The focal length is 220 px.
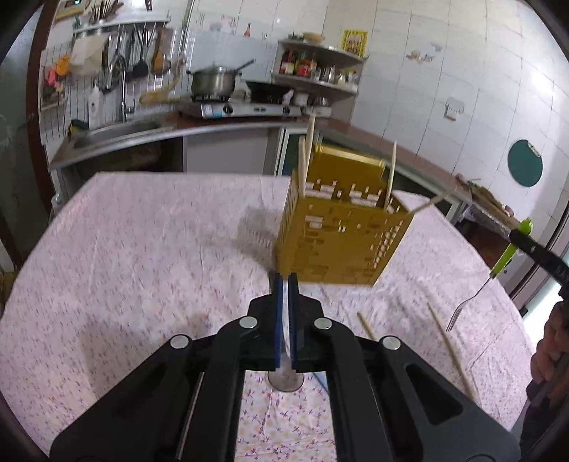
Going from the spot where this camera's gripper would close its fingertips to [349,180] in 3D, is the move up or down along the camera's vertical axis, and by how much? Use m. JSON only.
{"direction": "up", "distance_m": 0.100}

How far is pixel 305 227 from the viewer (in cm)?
24.0

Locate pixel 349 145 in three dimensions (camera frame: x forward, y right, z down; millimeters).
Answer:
(1262, 405, -506)

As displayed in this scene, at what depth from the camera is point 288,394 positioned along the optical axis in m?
0.17

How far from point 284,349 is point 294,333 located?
164 mm

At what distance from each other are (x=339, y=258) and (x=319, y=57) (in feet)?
6.46

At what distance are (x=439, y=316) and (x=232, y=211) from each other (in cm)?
40.0

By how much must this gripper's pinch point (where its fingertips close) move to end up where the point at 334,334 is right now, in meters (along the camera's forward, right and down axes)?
(-0.061, 0.018, 0.003)

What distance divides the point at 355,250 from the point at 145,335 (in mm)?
267

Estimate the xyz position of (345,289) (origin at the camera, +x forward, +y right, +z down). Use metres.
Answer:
(0.292, 0.086, 0.088)

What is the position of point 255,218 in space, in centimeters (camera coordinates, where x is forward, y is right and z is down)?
(38.1, -5.1, -1.5)

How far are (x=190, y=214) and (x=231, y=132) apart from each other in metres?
0.82

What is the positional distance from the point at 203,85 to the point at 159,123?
30.0cm

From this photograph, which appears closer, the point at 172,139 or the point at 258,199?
the point at 258,199

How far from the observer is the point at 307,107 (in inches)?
66.11

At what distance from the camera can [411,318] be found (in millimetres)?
264

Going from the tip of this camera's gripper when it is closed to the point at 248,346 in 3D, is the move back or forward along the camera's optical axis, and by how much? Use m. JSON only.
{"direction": "back", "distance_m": 0.063}

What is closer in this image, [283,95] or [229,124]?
[229,124]

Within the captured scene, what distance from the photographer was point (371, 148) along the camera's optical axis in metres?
1.16

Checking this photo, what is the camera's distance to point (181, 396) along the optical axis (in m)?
0.04

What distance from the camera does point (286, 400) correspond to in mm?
163

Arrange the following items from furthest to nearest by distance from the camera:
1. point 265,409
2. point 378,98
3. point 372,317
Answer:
point 378,98 → point 372,317 → point 265,409

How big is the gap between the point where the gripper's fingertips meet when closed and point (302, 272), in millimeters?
156

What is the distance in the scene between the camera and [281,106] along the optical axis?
118.9cm

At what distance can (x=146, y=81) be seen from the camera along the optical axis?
874 millimetres

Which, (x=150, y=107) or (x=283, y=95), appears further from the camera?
(x=283, y=95)

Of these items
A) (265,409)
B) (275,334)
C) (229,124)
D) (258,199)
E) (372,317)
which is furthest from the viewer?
(229,124)
